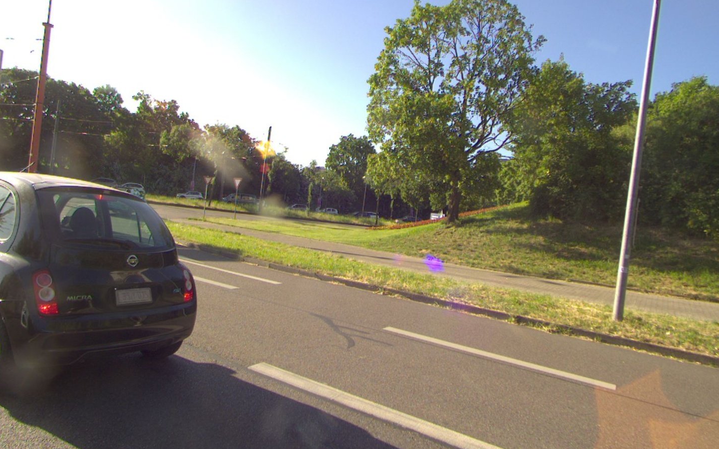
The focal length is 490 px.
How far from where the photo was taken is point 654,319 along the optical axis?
10.2 meters

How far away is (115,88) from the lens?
71.5m

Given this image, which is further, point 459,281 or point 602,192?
point 602,192

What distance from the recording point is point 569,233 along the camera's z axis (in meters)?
20.1

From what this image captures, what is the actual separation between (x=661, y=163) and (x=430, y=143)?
353 inches

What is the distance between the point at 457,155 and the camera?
64.5 ft

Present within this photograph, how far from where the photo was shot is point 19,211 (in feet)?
11.2

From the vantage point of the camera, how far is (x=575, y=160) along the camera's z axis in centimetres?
2125

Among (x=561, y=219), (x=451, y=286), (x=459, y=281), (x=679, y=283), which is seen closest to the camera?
(x=451, y=286)

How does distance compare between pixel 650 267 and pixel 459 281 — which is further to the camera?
pixel 650 267

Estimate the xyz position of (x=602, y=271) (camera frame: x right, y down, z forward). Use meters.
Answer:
(7.85, 1.47, 16.60)

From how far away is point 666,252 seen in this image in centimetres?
1740

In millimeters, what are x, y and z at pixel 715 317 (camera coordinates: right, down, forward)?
(7899, 1985, 11572)

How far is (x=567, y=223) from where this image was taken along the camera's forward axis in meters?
21.1

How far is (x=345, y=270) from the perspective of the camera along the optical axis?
39.3 feet

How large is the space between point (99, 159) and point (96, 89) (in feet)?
36.2

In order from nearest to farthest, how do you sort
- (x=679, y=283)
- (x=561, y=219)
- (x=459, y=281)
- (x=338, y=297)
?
(x=338, y=297)
(x=459, y=281)
(x=679, y=283)
(x=561, y=219)

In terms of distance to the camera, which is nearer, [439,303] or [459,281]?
[439,303]

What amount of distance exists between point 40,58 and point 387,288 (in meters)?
28.0

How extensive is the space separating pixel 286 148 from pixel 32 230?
197ft

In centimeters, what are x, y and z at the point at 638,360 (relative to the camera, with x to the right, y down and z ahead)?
(414, 195, 769)

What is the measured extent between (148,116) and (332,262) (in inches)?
2759

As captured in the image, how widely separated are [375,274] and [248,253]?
3782mm
